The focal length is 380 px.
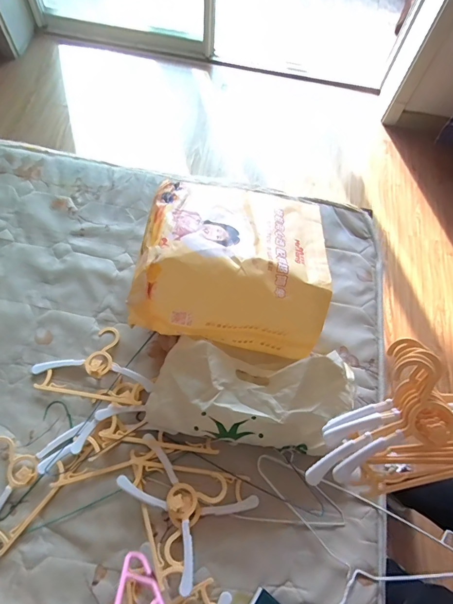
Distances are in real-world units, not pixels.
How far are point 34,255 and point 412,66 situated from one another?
5.664 feet

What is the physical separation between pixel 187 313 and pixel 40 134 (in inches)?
58.07

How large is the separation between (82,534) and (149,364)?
1.100 ft

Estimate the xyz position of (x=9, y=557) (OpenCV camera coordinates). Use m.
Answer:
(-0.387, 0.455, 0.673)

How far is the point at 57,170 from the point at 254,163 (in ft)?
3.125

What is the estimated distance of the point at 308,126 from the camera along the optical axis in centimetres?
168.2

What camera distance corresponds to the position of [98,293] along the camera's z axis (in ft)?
2.897

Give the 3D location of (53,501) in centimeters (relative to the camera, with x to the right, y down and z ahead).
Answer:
(-32.5, 37.4, 71.0)

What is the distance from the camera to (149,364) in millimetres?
833

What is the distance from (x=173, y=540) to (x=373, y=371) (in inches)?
20.93

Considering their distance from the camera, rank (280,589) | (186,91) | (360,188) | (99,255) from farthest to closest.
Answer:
1. (186,91)
2. (360,188)
3. (99,255)
4. (280,589)

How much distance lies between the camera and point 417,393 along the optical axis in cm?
50.8

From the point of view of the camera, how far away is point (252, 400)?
0.706 m

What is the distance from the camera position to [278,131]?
170.6 centimetres

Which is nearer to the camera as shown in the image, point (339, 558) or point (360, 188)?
point (339, 558)

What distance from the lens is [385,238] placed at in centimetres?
154.9

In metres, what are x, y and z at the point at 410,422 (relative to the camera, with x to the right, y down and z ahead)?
(0.241, 0.158, 0.494)

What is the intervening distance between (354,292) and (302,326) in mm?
249

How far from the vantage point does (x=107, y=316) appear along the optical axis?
2.832 ft

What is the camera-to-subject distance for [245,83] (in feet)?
5.879

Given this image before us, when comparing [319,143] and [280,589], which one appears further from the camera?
[319,143]

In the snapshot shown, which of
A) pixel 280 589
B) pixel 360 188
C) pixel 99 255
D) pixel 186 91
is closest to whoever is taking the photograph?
pixel 280 589

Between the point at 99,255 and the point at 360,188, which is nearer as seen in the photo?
the point at 99,255
